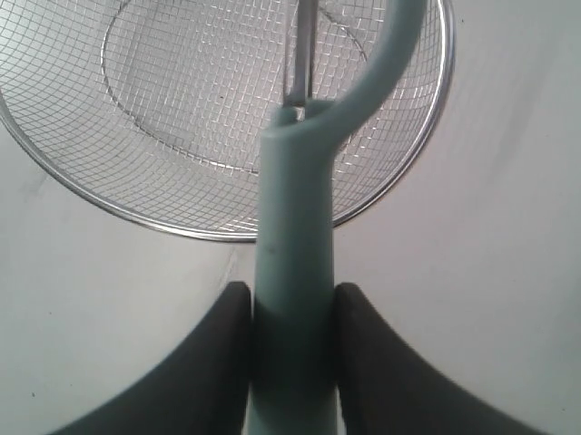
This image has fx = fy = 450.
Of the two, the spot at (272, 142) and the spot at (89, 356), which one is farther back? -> spot at (89, 356)
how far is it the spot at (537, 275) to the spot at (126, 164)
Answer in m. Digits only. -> 0.281
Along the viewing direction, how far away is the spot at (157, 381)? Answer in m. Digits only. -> 0.073
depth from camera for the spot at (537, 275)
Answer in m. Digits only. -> 0.248
